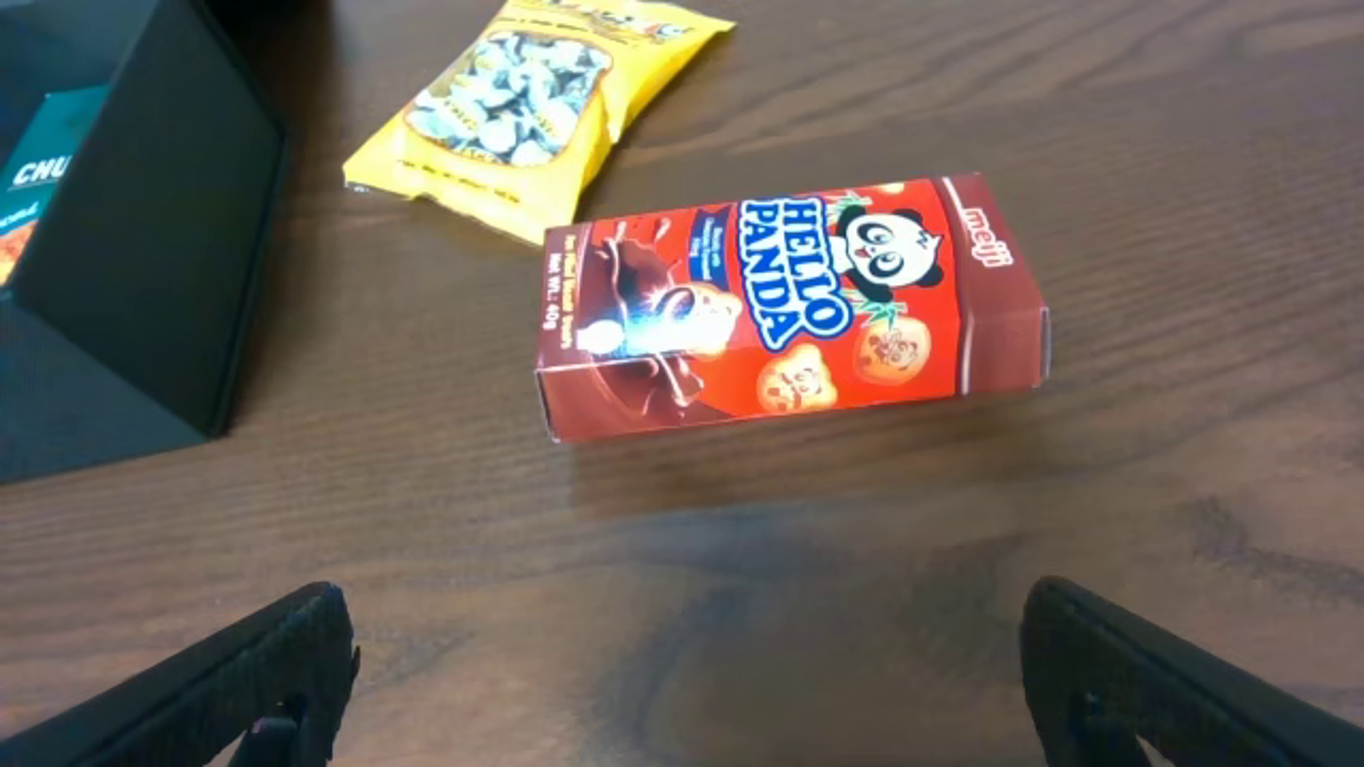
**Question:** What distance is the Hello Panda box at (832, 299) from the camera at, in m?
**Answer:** 0.191 metres

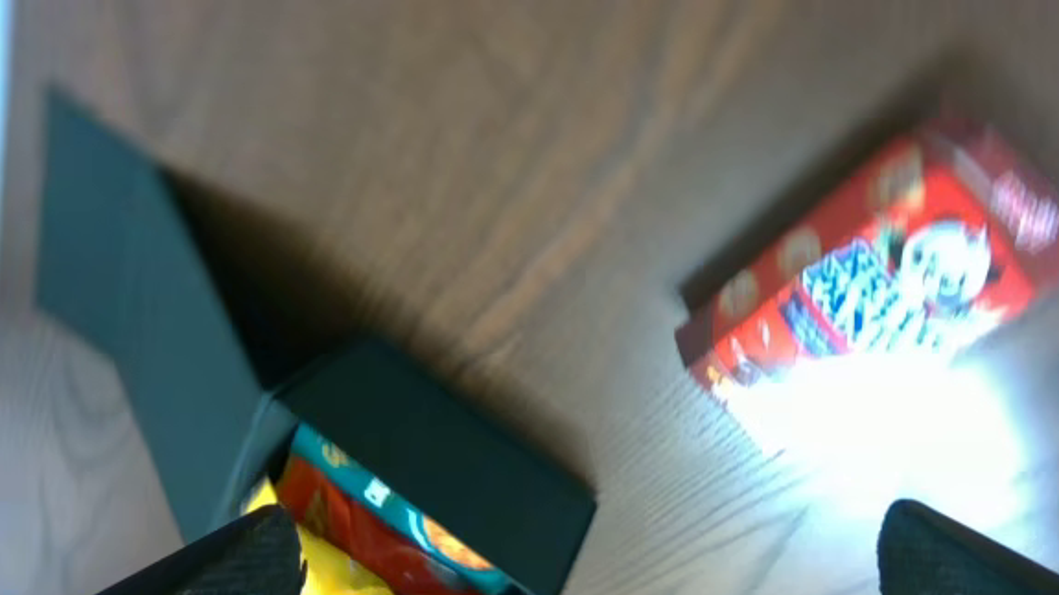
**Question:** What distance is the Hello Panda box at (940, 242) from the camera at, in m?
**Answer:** 0.208 metres

